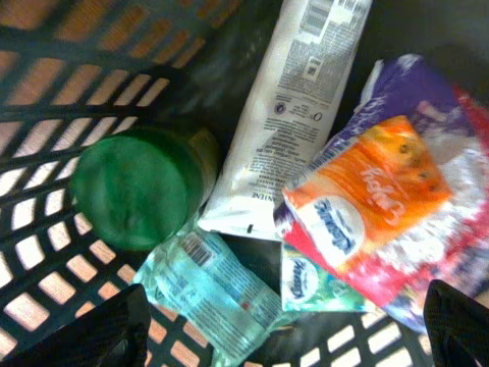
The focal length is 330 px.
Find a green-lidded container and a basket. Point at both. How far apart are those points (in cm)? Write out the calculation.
Green-lidded container: pixel (147, 171), depth ≈ 16.8 cm
Basket: pixel (83, 67), depth ≈ 15.8 cm
Gap across the image ≈ 5.7 cm
Depth gap = 16.8 - 15.8 = 1.0 cm
Total distance = √(gap across the image² + depth gap²) = √(5.7² + 1.0²) = 5.8 cm
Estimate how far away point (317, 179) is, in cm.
17.2
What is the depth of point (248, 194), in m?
0.223
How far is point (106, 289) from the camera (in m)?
0.225
